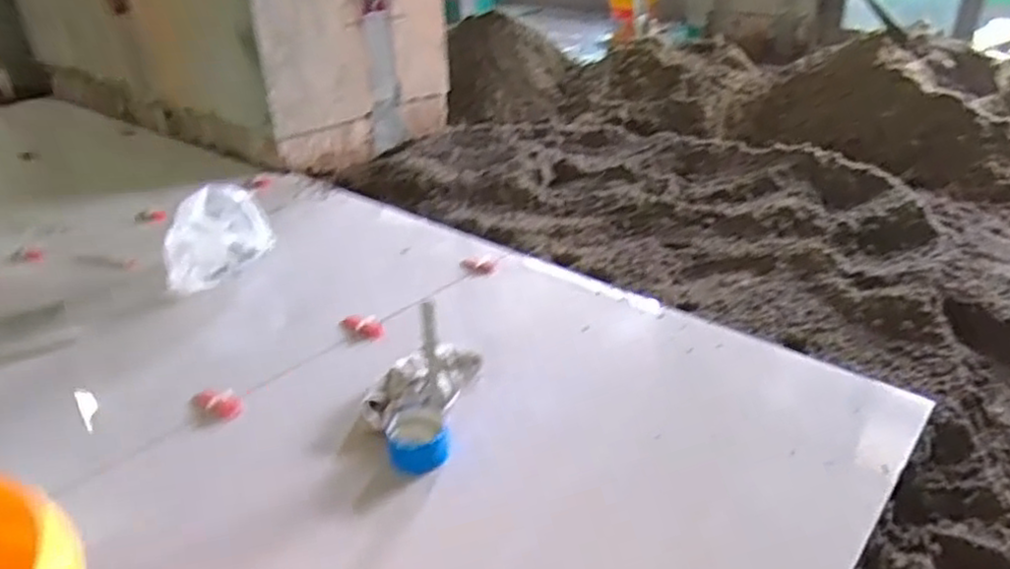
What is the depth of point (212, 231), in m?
1.23
